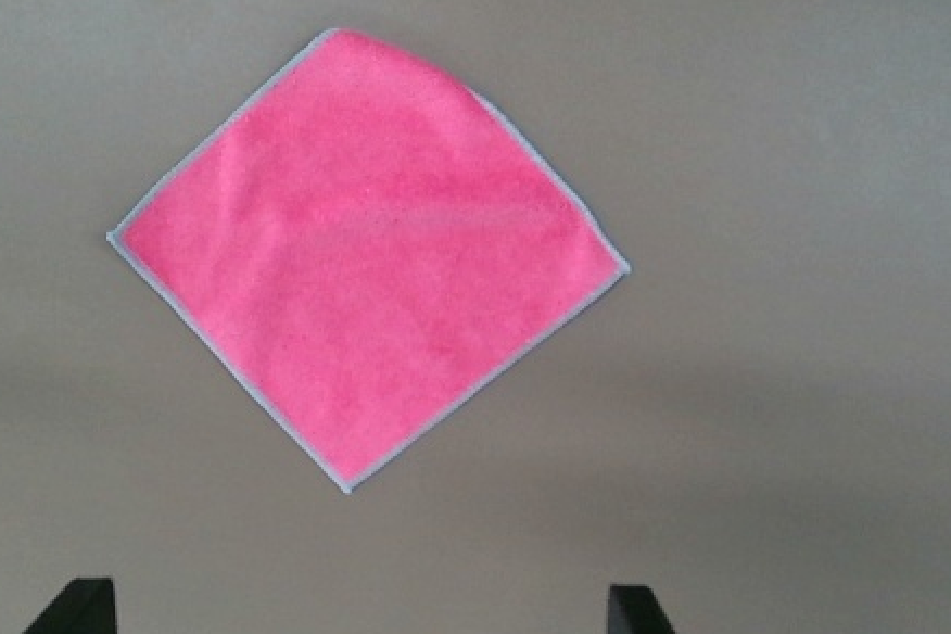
Approach-axis distance from fingertips to the towel @ (370,259), please. Give it in inches. Round it. Just the number. 15
For this frame, decide whether the end effector is aligned with the towel @ (370,259) to within 0.8 in. Answer yes or no. no
